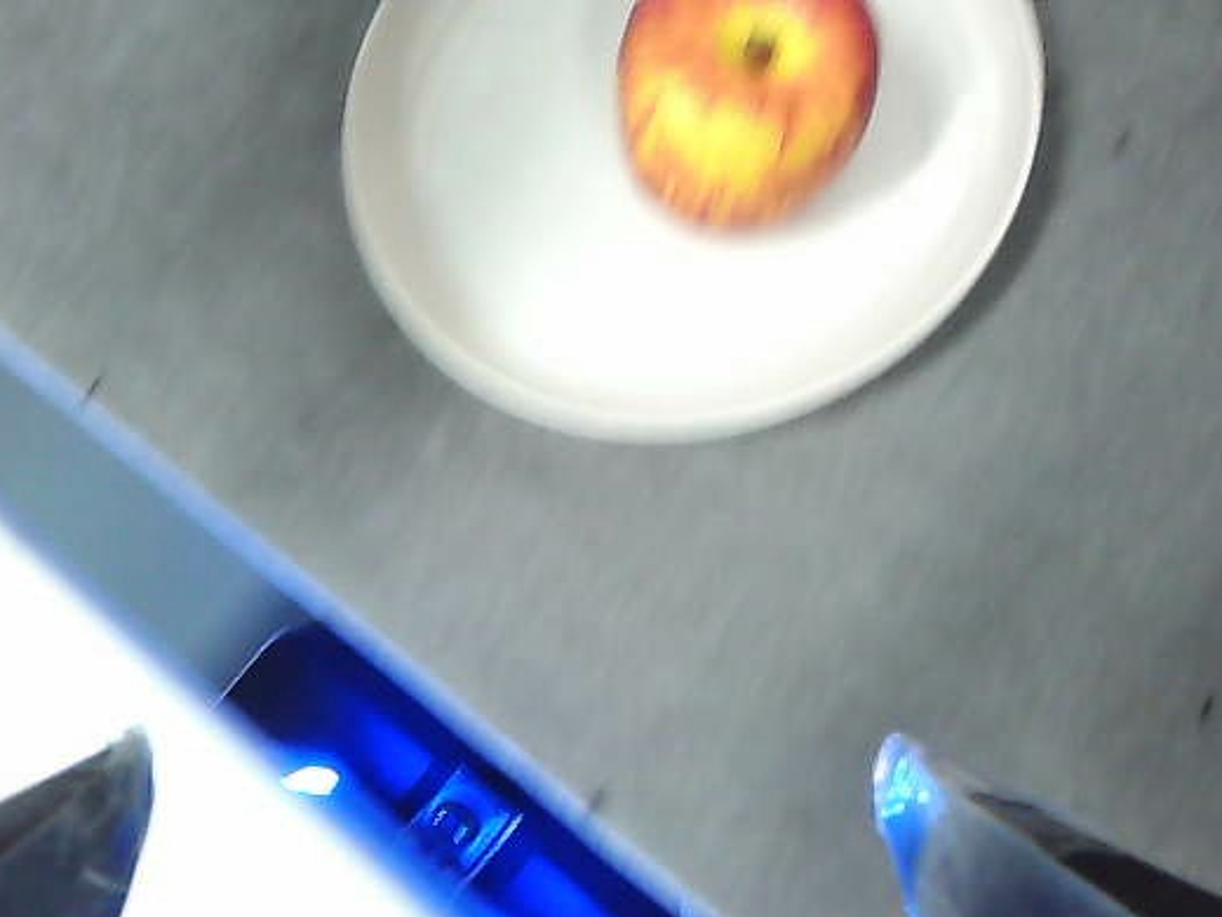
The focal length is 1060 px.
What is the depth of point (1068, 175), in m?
0.307
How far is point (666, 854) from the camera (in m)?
0.299
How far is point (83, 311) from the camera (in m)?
0.364
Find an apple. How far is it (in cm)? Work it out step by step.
Position in the image: (748, 95)
Endpoints: (621, 114), (870, 114)
Size in pixels = 870 − 621 = 249 px
True size ≈ 6.3 cm
Depth = focal length × true size / size in pixels = 1060 × 6.3 / 249 = 26.8 cm
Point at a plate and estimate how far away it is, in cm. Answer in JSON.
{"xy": [602, 318], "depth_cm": 32.5}
